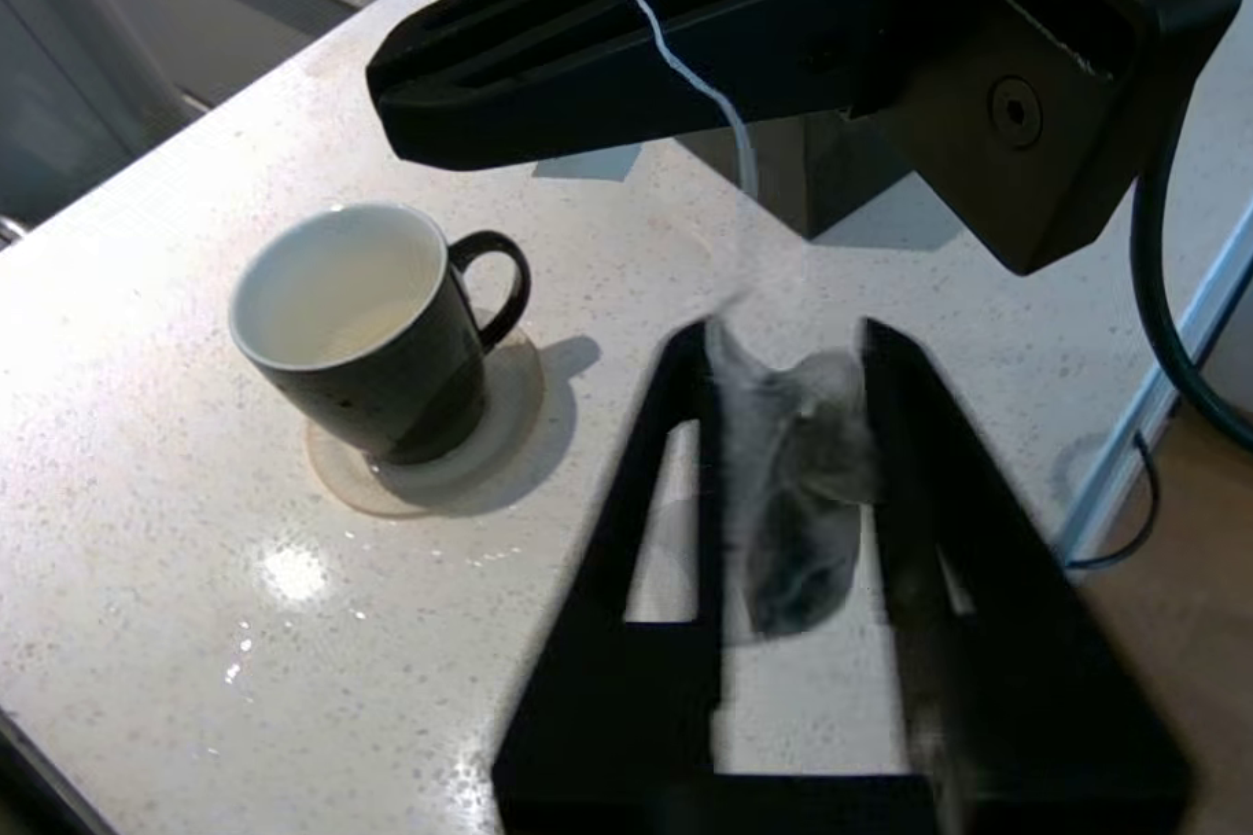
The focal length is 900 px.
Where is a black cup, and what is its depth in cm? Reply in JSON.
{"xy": [357, 333], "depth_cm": 37.6}
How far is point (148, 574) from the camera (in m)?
0.409
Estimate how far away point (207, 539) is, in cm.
41.7
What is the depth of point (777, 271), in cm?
48.1
